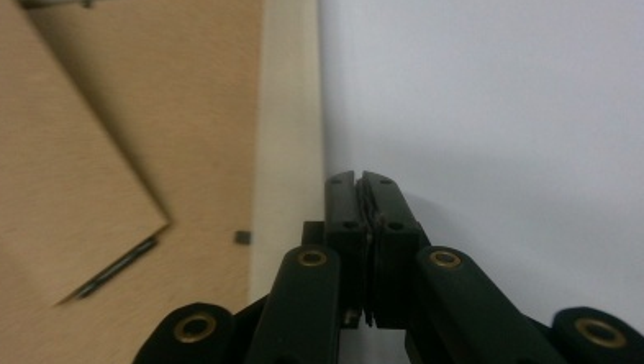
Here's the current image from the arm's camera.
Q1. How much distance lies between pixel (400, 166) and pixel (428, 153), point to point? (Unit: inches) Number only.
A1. 0.5

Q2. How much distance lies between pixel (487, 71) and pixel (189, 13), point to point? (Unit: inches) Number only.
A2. 6.1

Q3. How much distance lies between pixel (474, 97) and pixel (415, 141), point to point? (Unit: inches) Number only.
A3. 1.3

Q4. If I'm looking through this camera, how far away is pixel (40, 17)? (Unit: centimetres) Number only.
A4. 20.2

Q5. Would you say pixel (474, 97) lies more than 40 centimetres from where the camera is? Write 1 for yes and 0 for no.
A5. 0

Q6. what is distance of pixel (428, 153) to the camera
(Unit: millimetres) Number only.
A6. 143

